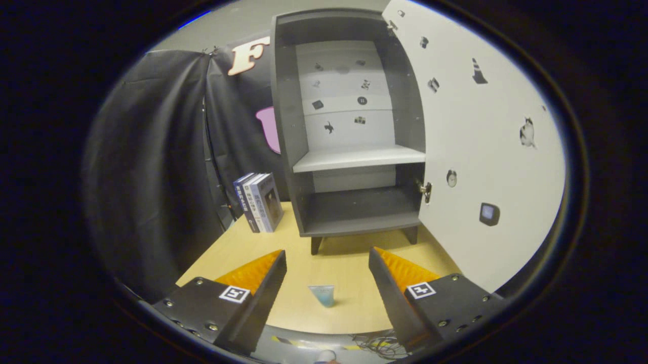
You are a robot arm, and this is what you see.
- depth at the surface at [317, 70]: 50.7 centimetres
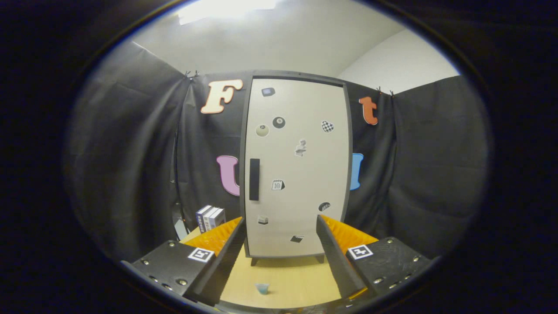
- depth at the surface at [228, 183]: 85.3 centimetres
